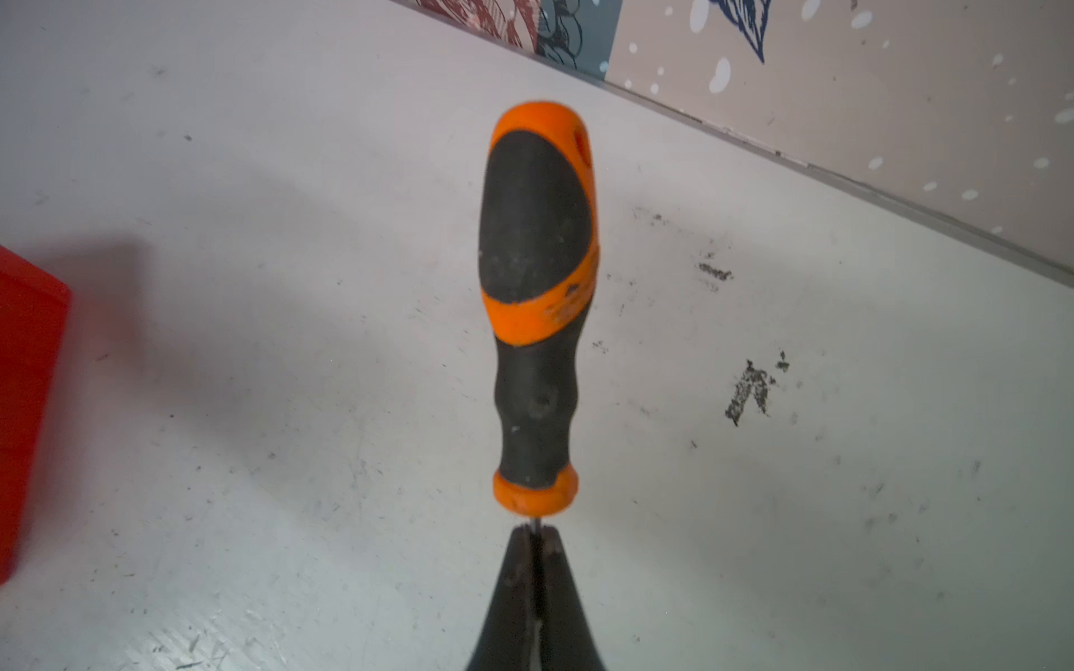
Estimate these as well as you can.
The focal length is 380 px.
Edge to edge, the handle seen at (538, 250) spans two centimetres.
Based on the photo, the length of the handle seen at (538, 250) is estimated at eight centimetres.
